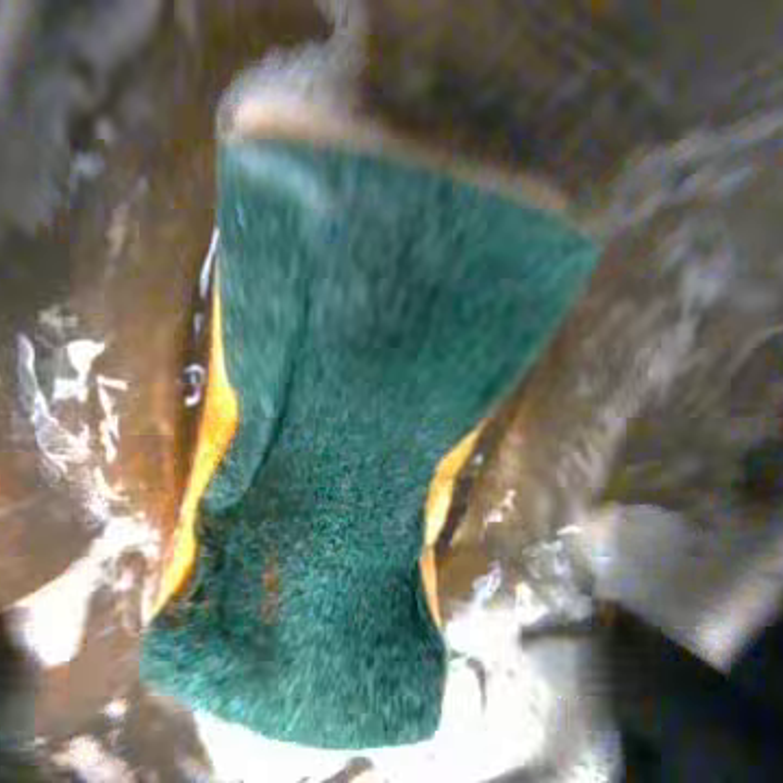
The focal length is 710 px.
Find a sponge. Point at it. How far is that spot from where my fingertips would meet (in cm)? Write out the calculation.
Where the fingertips would meet: at (312, 643), depth ~ 9.5 cm
Sponge: at (344, 373), depth ~ 10.7 cm
Forward = object depth - fingertip depth = 10.7 - 9.5 = 1.2 cm
Right of the fingertips ~ 0.5 cm
Down from the fingertips ~ -3.7 cm
Distance = sqrt(forward**2 + right**2 + down**2) = sqrt(1.2**2 + 0.5**2 + (-3.7)**2) = 3.9 cm
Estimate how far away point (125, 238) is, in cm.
12.5
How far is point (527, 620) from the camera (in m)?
0.14
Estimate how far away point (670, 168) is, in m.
0.12
